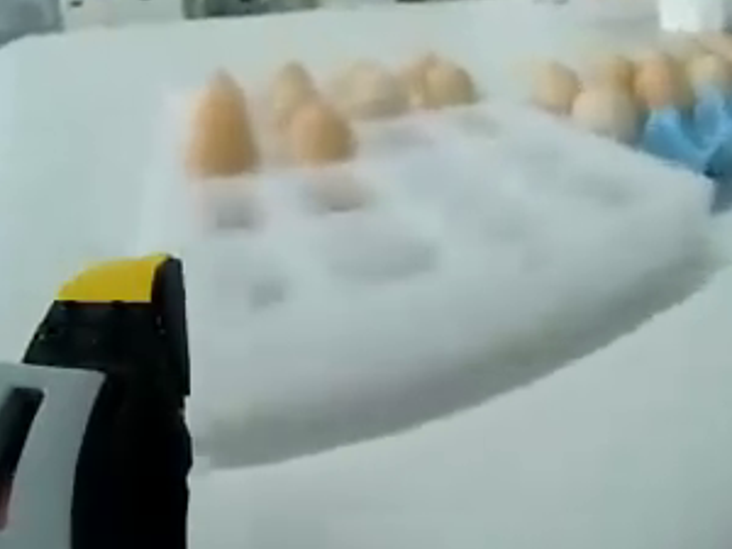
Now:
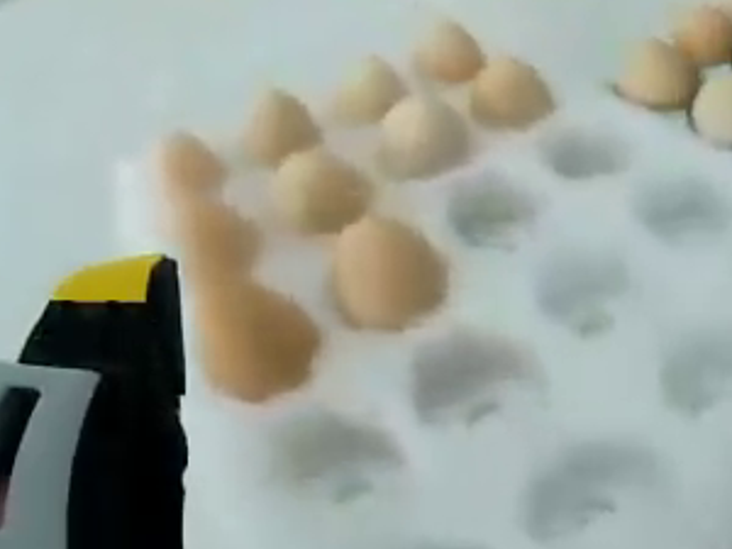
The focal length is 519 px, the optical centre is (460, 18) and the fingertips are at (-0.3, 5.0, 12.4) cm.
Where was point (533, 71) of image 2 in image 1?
[467, 77]
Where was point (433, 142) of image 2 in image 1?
[381, 101]
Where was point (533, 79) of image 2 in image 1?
[465, 79]
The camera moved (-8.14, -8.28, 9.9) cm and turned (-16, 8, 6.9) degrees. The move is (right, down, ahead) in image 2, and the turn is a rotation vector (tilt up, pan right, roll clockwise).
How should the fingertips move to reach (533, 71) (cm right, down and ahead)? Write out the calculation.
Same point in image 1: (467, 77)
Lens distortion: small
Without the rotation = (467, 77) rotated by (16, -8, -6.9) degrees = (392, -66)
Disparity in x = 392 - 533 = -141 px
Pixels from centre = 392 - 460 = -68 px
Depth = (focal length * move right - pixels from centre * move ahead) / disparity = (519 * (-8.14) - (-68) * 9.9) / (-141) = (-4224.66 - (-673.2)) / (-141) = -3551.46 / (-141) = 25.2 cm
Right of the camera = (x - centre x) * depth / focal length = (533 - 460) * 25.2 / 519 = 3.5 cm
Down from the camera = (y - centre y) * depth / focal length = (71 - 18) * 25.2 / 519 = 2.6 cm
From the fingertips = (right, down, depth) - fingertips = (3.5, 2.6, 25.2) - (-0.3, 5.0, 12.4) = (3.8, -2.4, 12.8) cm
Is that point where the fingertips would close? no
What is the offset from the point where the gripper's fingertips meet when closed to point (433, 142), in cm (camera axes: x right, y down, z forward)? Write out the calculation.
Same point in image 1: (381, 101)
Lens distortion: small
Without the rotation = (381, 101) rotated by (16, -8, -6.9) degrees = (307, -31)
Disparity in y = -31 - 142 = -173 px
Pixels from centre = -31 - 18 = -49 px
Depth = (focal length * move down - pixels from centre * move ahead) / disparity = (519 * (-8.28) - (-49) * 9.9) / (-173) = (-4297.32 - (-485.1)) / (-173) = -3812.22 / (-173) = 22.0 cm
Right of the camera = (x - centre x) * depth / focal length = (433 - 460) * 22.0 / 519 = -1.1 cm
Down from the camera = (y - centre y) * depth / focal length = (142 - 18) * 22.0 / 519 = 5.3 cm
From the fingertips = (right, down, depth) - fingertips = (-1.1, 5.3, 22.0) - (-0.3, 5.0, 12.4) = (-0.8, 0.3, 9.6) cm
Is that point where the fingertips would close? no
